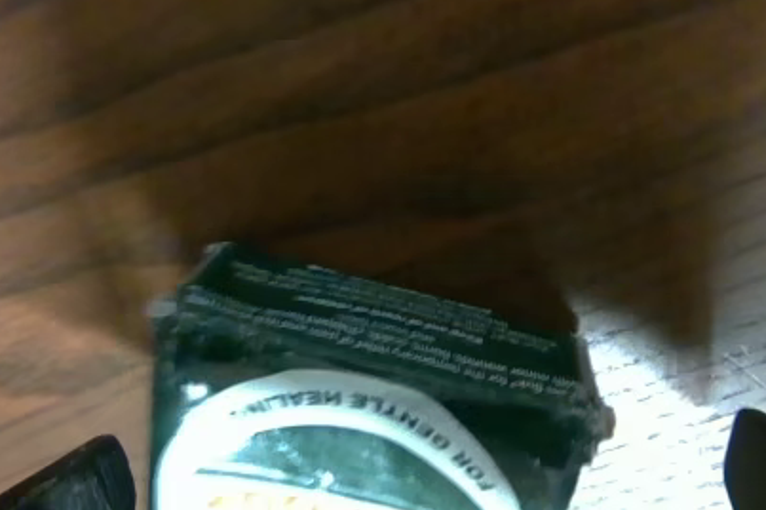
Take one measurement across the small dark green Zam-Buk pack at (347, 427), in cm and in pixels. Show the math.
True size: about 6.3 cm
Edge pixels: (155, 422), (605, 435)
Size in pixels = sqrt((605 - 155)^2 + (435 - 422)^2) = 450 px
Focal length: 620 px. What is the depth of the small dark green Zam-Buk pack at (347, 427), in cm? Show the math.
Distance = focal length * true size / size in pixels = 620 * 6.3 / 450 = 8.7 cm
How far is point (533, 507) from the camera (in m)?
0.086
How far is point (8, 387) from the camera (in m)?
0.121
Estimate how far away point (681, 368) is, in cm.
10.4
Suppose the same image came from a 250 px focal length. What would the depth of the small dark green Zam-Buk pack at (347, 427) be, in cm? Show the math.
Distance = focal length * true size / size in pixels = 250 * 6.3 / 450 = 3.5 cm
